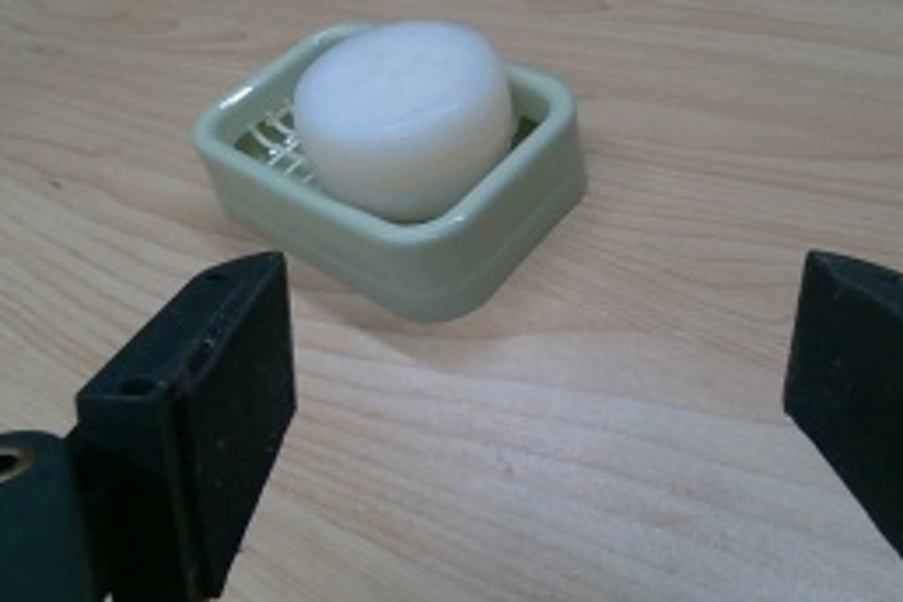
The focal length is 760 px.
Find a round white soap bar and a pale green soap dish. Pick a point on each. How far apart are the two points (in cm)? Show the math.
Round white soap bar: at (404, 120), depth: about 21.2 cm
Pale green soap dish: at (432, 264), depth: about 21.2 cm
Gap across the image: about 4.1 cm
Depth gap = 21.2 - 21.2 = 0.0 cm
Distance = sqrt(gap across the image^2 + depth gap^2) = sqrt(4.1^2 + 0.0^2) = 4.1 cm
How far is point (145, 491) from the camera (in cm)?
6.8
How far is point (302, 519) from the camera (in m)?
0.193
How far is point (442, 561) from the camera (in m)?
0.179
